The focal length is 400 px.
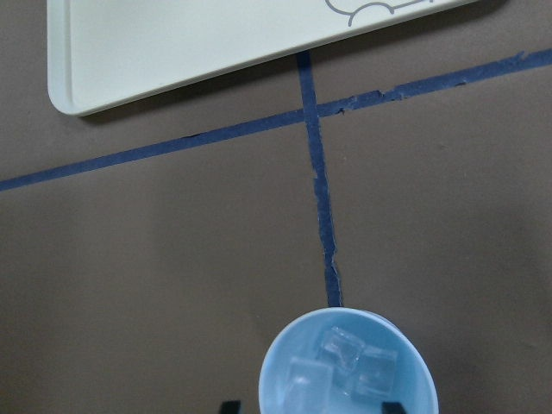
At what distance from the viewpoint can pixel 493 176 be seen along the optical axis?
238 mm

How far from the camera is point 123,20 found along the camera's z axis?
34.5 centimetres

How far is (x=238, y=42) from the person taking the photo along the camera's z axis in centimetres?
30.4

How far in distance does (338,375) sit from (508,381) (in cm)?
9.4

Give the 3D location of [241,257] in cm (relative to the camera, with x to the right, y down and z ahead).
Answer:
(-2.5, 3.7, 28.3)

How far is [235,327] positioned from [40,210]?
0.21 metres

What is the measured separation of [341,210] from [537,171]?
116mm

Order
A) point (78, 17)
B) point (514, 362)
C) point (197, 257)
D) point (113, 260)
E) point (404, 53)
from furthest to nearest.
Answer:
point (78, 17), point (113, 260), point (197, 257), point (404, 53), point (514, 362)

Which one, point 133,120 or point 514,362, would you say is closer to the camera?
point 514,362

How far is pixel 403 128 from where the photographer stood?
25.9cm

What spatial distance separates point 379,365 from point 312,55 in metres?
0.21

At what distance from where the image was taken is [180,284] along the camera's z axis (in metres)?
0.30

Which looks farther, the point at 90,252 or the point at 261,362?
the point at 90,252

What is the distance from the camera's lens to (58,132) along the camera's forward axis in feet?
1.16

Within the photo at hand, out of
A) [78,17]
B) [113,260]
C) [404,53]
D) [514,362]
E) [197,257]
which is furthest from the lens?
[78,17]

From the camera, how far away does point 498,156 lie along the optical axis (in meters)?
0.24

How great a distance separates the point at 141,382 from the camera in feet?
0.97

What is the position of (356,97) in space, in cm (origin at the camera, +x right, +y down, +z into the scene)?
(5.4, -7.3, 27.2)

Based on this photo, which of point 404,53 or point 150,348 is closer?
point 404,53

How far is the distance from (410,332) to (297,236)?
0.09 m

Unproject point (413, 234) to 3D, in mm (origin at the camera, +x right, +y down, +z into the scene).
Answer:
(85, 18, 249)

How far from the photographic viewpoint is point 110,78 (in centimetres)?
34.0

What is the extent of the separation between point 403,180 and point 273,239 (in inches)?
3.72
